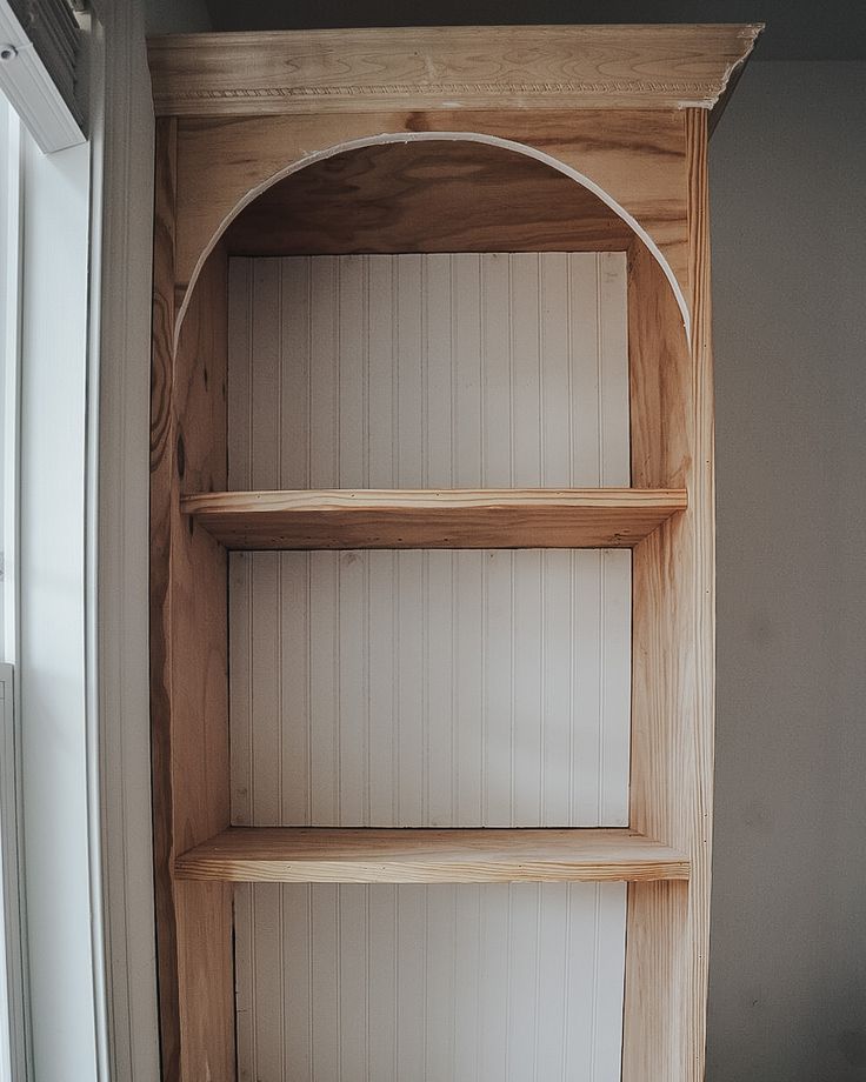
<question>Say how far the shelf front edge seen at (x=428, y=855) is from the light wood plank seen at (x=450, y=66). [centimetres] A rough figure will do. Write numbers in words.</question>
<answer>Ninety-nine centimetres</answer>
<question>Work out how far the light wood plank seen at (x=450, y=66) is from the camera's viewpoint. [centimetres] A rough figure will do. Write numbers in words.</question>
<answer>Two hundred three centimetres</answer>
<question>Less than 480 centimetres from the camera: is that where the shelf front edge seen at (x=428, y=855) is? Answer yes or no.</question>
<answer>Yes</answer>
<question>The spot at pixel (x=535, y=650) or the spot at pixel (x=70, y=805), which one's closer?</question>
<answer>The spot at pixel (x=70, y=805)</answer>
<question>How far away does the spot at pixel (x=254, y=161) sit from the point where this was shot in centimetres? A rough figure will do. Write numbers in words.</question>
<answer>Two hundred six centimetres</answer>
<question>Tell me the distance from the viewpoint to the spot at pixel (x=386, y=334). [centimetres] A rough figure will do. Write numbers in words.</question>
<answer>Two hundred forty-two centimetres</answer>
